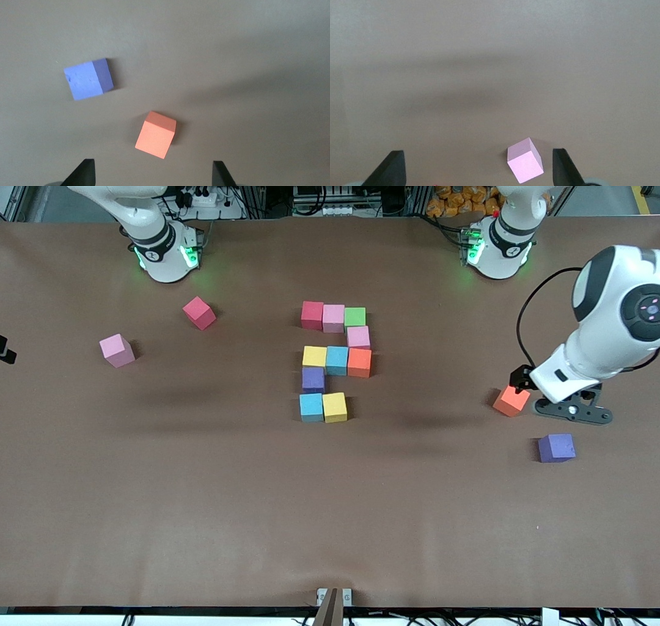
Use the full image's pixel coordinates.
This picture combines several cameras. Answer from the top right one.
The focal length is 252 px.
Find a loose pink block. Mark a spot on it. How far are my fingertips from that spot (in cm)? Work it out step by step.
Where the fingertips would meet: pixel (479, 152), depth ≈ 16.4 cm
Loose pink block: pixel (525, 160), depth ≈ 54.4 cm
Forward = object depth - fingertip depth = 54.4 - 16.4 = 38.0 cm
Right of the fingertips ≈ 7.4 cm
Down from the fingertips ≈ 15.7 cm
Distance = √(forward² + right² + down²) = √(38.0² + 7.4² + 15.7²) = 41.8 cm
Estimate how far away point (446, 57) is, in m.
0.583
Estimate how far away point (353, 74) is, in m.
0.604
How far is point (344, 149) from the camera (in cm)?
63.7
